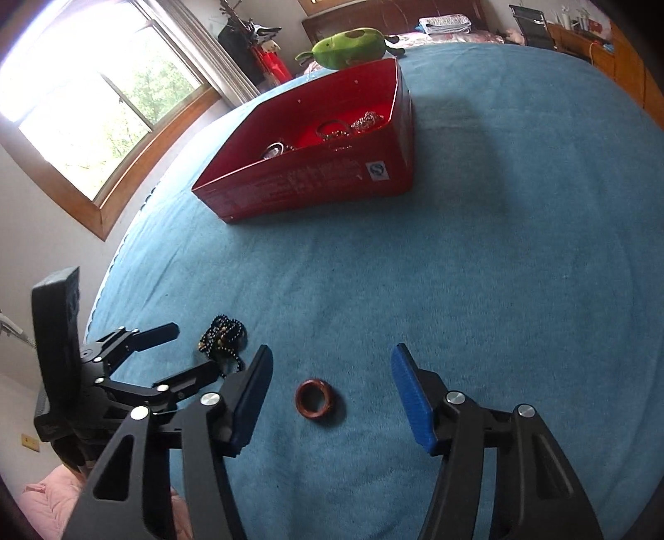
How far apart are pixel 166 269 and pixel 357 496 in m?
0.389

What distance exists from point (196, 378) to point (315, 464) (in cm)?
10.1

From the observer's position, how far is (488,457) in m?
0.100

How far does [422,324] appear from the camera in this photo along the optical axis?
15.6 cm

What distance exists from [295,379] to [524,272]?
0.180 m

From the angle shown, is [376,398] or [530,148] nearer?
[376,398]

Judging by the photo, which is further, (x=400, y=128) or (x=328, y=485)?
(x=400, y=128)

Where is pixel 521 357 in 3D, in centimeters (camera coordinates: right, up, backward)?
(11.5, -4.4, -11.8)

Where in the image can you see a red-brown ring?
(314,399)

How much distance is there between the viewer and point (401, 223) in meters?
0.197

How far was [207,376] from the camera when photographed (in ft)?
0.532

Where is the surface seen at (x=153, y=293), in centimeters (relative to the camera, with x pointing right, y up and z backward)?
(-28.4, -1.7, -33.5)

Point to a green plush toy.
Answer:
[353, 42]

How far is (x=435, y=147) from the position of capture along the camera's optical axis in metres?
0.220

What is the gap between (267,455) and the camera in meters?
0.155

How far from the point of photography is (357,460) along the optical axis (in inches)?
5.19

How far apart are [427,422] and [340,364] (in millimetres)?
102

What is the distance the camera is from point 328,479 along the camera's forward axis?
13.1 cm

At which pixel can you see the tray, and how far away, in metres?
(311, 175), 0.212 metres

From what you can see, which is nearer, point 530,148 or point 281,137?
point 530,148
